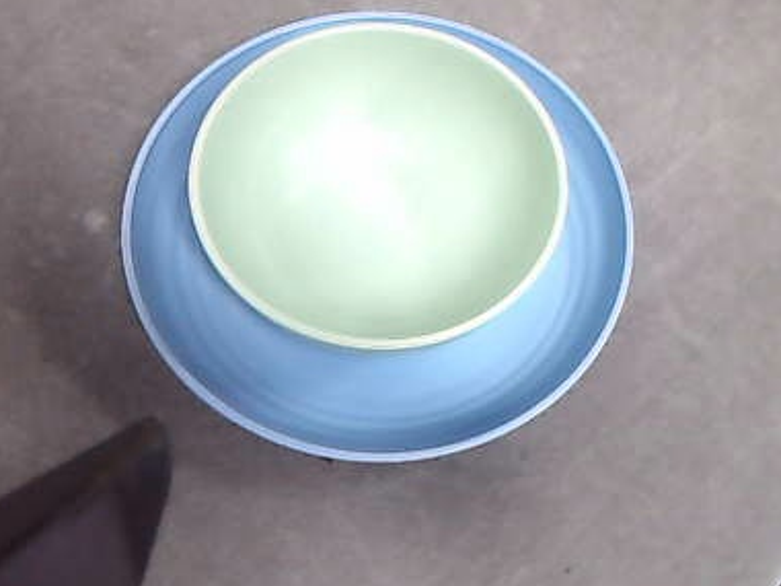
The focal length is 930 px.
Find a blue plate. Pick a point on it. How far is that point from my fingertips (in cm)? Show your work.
Where the fingertips would meet: pixel (526, 439), depth ≈ 12.3 cm
Blue plate: pixel (327, 399), depth ≈ 35.1 cm
Ahead = object depth − fingertip depth = 35.1 − 12.3 = 22.8 cm
Right of the fingertips ≈ -7.3 cm
Down from the fingertips ≈ 4.0 cm
Distance = √(ahead² + right² + down²) = √(22.8² + (-7.3)² + 4.0²) = 24.3 cm
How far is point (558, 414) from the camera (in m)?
0.373
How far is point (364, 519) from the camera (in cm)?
34.2
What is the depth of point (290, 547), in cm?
33.3
